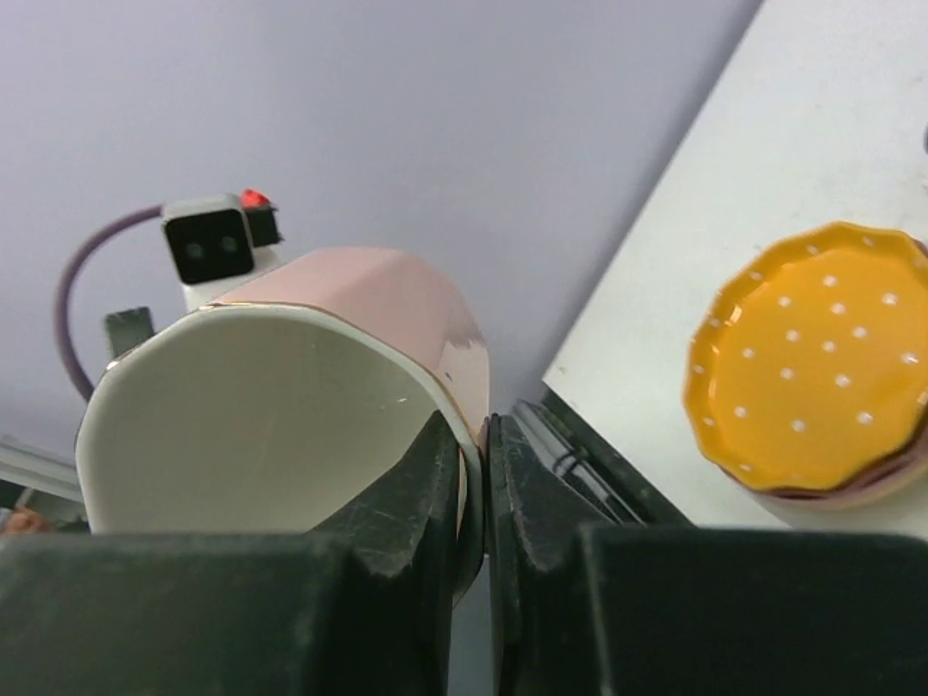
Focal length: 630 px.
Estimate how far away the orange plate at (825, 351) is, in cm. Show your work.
True size ≈ 18.9 cm
Edge pixels: (716, 463), (925, 255)
Size in pixels = √((925 - 716)² + (463 - 255)²) = 295 px
Distance = focal length × true size / size in pixels = 630 × 18.9 / 295 = 40.4 cm
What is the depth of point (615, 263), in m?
0.807
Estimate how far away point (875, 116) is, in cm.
54.5
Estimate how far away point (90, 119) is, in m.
0.620
